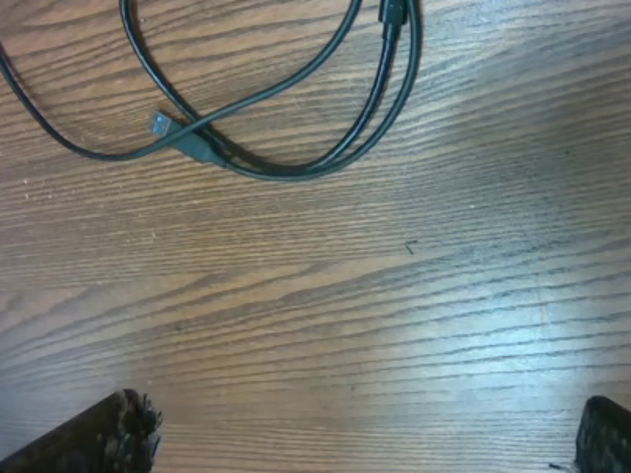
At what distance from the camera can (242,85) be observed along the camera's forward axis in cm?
26.2

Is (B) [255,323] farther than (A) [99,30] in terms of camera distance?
Yes

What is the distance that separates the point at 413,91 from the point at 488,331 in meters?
0.131

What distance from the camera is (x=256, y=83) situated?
0.848ft

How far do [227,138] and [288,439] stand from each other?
212 millimetres

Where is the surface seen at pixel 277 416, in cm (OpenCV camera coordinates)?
(-2.5, 12.3, 35.2)

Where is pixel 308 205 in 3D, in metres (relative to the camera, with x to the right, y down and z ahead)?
(-0.003, -0.017, 0.275)

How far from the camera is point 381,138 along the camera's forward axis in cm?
24.4

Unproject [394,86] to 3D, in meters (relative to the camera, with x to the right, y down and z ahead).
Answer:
(0.037, -0.069, 0.232)

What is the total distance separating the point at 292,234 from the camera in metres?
0.287

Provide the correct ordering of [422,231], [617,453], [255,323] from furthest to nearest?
[255,323] > [422,231] > [617,453]

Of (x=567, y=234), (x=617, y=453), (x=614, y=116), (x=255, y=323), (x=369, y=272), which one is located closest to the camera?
(x=617, y=453)

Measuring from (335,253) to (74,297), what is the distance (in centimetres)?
21.2

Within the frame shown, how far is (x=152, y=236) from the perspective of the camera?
329 millimetres

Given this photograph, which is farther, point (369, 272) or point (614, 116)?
point (369, 272)

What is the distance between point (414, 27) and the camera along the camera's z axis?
0.703 feet

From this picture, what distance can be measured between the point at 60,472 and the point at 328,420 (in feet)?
0.926

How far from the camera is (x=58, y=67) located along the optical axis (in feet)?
0.996

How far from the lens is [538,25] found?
0.198 metres

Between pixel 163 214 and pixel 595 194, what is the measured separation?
24.0cm

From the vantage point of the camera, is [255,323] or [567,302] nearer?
[567,302]

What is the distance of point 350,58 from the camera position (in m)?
0.234

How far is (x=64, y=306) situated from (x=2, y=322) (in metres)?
0.077
